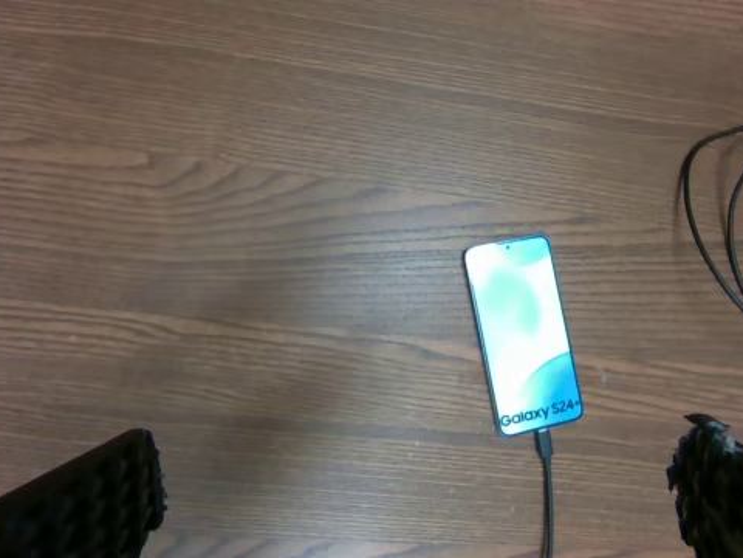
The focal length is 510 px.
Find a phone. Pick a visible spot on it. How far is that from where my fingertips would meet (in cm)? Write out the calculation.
Where the fingertips would meet: pixel (398, 458), depth ≈ 9.5 cm
Phone: pixel (534, 389), depth ≈ 41.5 cm
Forward = object depth - fingertip depth = 41.5 - 9.5 = 32.0 cm
Right of the fingertips ≈ 10.9 cm
Down from the fingertips ≈ 5.7 cm
Distance = √(forward² + right² + down²) = √(32.0² + 10.9² + 5.7²) = 34.3 cm
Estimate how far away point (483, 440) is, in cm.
41.4
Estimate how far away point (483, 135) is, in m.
0.430
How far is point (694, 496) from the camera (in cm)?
9.0
